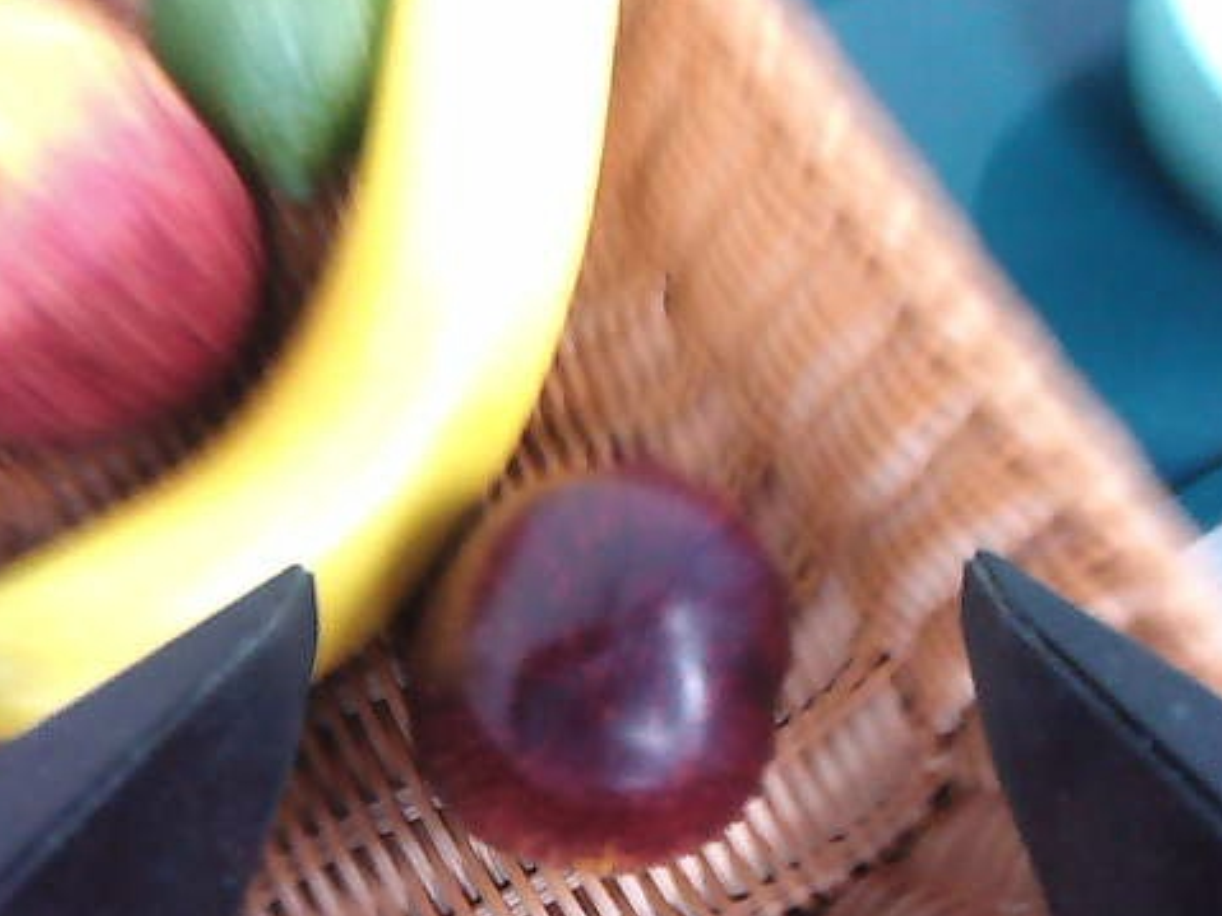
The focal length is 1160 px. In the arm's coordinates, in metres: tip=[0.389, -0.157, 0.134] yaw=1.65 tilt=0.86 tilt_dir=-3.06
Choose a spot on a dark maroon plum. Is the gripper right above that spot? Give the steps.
Dark maroon plum: pixel (600, 654)
Going straight down, the gripper lands at: (652, 674)
Gap right in the picture ≈ -0.007 m
Gap up in the picture ≈ 0.003 m
Picture right, in the arm's axes = (cos(yaw), sin(yaw)) = (cos(1.65), sin(1.65)) = (-0.079, 0.997)
Picture up, in the arm's axes = (-sin(yaw), cos(yaw)) = (-0.997, -0.079)
Move = gap right × picture right + gap up × picture up = -0.007 × (-0.079, 0.997) + 0.003 × (-0.997, -0.079) = (-0.002, -0.007) m
New position = tip + move = (0.389, -0.157) + (-0.002, -0.007) = (0.387, -0.164) m
Distance to move = √((-0.002)² + (-0.007)²) = 0.007 m
Lined up (within 0.02 m)? 0.007 < 0.02, so yes
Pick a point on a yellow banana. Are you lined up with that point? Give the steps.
Yellow banana: pixel (389, 412)
Going straight down, the gripper lands at: (652, 674)
Gap right in the picture ≈ -0.043 m
Gap up in the picture ≈ 0.045 m
Picture right, in the arm's axes = (cos(yaw), sin(yaw)) = (cos(1.65), sin(1.65)) = (-0.079, 0.997)
Picture up, in the arm's axes = (-sin(yaw), cos(yaw)) = (-0.997, -0.079)
Move = gap right × picture right + gap up × picture up = -0.043 × (-0.079, 0.997) + 0.045 × (-0.997, -0.079) = (-0.041, -0.046) m
New position = tip + move = (0.389, -0.157) + (-0.041, -0.046) = (0.348, -0.203) m
Distance to move = √((-0.041)² + (-0.046)²) = 0.062 m
Lined up (within 0.02 m)? 0.062 ≥ 0.02, so no
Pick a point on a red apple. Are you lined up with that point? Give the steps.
Red apple: pixel (39, 241)
Going straight down, the gripper lands at: (652, 674)
Gap right in the picture ≈ -0.092 m
Gap up in the picture ≈ 0.062 m
Picture right, in the arm's axes = (cos(yaw), sin(yaw)) = (cos(1.65), sin(1.65)) = (-0.079, 0.997)
Picture up, in the arm's axes = (-sin(yaw), cos(yaw)) = (-0.997, -0.079)
Move = gap right × picture right + gap up × picture up = -0.092 × (-0.079, 0.997) + 0.062 × (-0.997, -0.079) = (-0.055, -0.097) m
New position = tip + move = (0.389, -0.157) + (-0.055, -0.097) = (0.334, -0.254) m
Distance to move = √((-0.055)² + (-0.097)²) = 0.112 m
Lined up (within 0.02 m)? 0.112 ≥ 0.02, so no
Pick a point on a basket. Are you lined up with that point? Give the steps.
Basket: pixel (797, 335)
Going straight down, the gripper lands at: (652, 674)
Gap right in the picture ≈ 0.029 m
Gap up in the picture ≈ 0.069 m
Picture right, in the arm's axes = (cos(yaw), sin(yaw)) = (cos(1.65), sin(1.65)) = (-0.079, 0.997)
Picture up, in the arm's axes = (-sin(yaw), cos(yaw)) = (-0.997, -0.079)
Move = gap right × picture right + gap up × picture up = 0.029 × (-0.079, 0.997) + 0.069 × (-0.997, -0.079) = (-0.071, 0.023) m
New position = tip + move = (0.389, -0.157) + (-0.071, 0.023) = (0.318, -0.134) m
Distance to move = √((-0.071)² + 0.023²) = 0.075 m
Lined up (within 0.02 m)? 0.075 ≥ 0.02, so no
